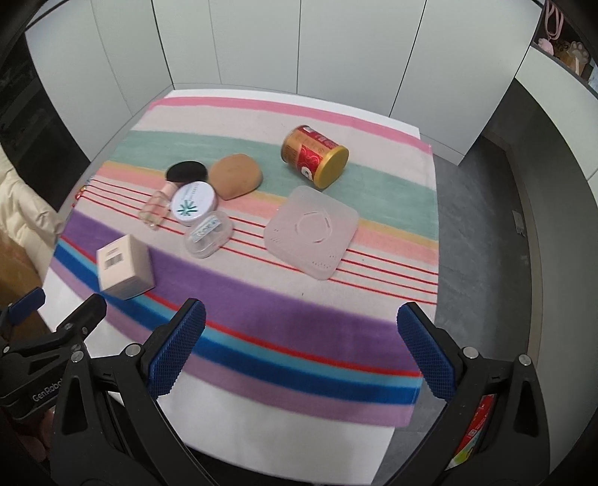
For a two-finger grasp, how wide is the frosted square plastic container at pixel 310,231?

80 millimetres

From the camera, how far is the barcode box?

176 millimetres

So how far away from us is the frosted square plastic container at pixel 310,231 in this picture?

228 millimetres

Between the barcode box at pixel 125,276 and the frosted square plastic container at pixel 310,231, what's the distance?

193 millimetres

